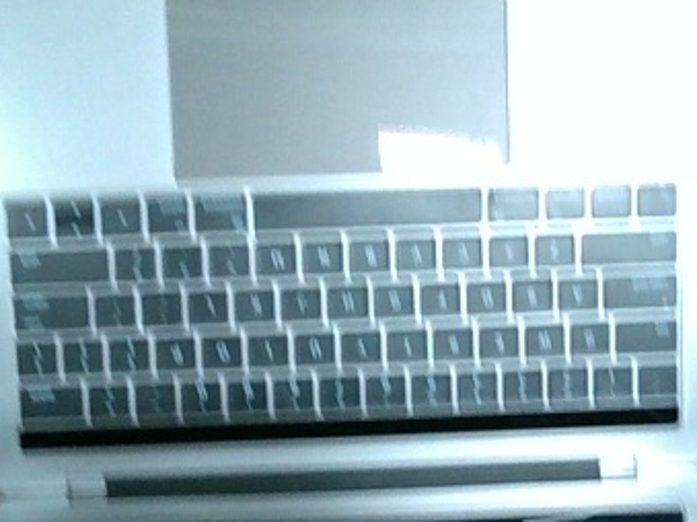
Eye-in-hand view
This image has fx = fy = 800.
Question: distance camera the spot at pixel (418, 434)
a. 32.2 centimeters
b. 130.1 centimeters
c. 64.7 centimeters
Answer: a

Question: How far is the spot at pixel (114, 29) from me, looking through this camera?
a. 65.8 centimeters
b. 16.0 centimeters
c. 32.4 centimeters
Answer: c

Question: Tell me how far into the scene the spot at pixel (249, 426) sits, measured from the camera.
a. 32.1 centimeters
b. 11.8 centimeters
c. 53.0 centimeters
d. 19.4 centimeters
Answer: a

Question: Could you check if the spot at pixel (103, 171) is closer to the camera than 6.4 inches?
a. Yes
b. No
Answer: b

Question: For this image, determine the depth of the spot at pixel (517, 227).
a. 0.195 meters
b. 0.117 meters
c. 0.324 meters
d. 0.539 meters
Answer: c

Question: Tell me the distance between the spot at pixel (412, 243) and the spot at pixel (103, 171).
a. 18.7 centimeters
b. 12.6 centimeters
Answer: b

